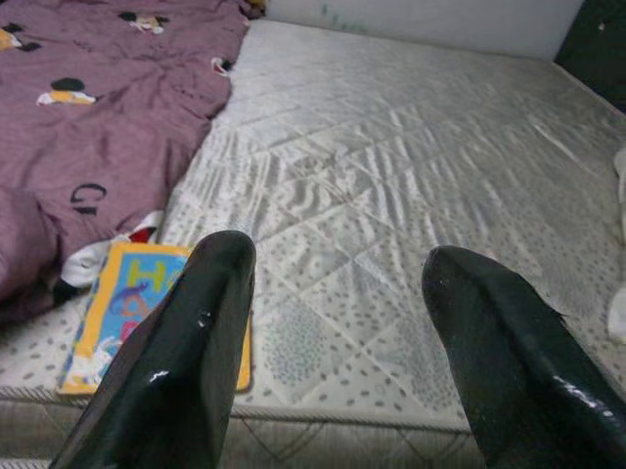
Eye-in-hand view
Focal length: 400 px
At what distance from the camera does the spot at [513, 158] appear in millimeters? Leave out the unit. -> 841
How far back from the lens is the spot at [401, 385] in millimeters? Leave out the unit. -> 414
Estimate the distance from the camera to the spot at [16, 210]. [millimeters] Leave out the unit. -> 405
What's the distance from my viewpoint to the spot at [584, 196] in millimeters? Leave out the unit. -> 766
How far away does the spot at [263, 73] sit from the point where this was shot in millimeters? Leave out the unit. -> 983
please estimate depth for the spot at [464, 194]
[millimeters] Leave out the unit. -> 702
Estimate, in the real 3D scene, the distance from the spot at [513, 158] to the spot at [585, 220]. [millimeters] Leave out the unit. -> 204
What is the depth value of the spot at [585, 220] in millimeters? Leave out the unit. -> 702
